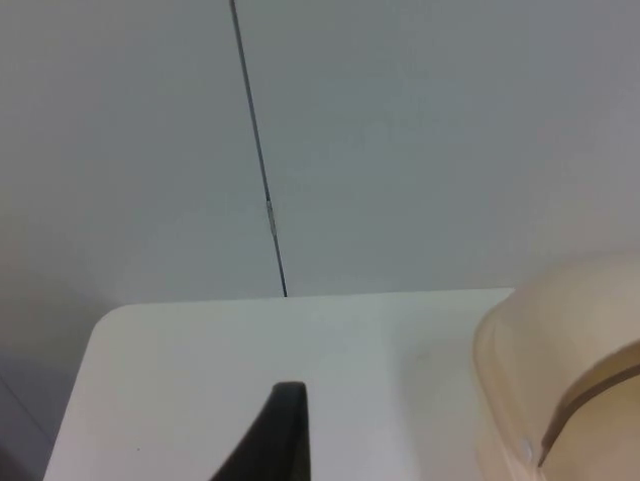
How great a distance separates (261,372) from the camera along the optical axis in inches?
24.99

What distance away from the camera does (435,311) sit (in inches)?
26.73

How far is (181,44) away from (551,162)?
0.335m

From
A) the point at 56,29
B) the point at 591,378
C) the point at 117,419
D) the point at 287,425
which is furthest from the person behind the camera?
the point at 117,419

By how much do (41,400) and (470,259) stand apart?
1.998 feet

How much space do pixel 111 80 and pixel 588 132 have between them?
1.315 ft

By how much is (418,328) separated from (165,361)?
27.1cm

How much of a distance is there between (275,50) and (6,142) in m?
0.255

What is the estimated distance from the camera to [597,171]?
0.568m

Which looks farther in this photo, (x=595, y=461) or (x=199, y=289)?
(x=199, y=289)

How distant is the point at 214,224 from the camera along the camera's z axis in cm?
61.9

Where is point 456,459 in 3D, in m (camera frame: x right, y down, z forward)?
(0.122, 0.195, 0.552)

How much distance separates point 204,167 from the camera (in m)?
0.566

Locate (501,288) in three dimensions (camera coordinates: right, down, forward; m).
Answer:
(0.202, 0.053, 0.690)

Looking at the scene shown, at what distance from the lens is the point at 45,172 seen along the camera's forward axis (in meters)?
0.572

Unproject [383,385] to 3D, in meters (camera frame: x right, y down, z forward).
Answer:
(0.063, 0.144, 0.614)

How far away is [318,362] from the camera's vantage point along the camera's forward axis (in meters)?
0.639

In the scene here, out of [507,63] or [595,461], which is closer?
[595,461]

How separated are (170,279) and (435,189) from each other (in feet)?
0.994

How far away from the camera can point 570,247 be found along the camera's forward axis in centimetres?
64.2

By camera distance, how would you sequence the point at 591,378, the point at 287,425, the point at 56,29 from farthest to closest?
1. the point at 56,29
2. the point at 591,378
3. the point at 287,425

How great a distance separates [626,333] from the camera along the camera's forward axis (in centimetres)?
35.0

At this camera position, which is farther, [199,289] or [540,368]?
[199,289]
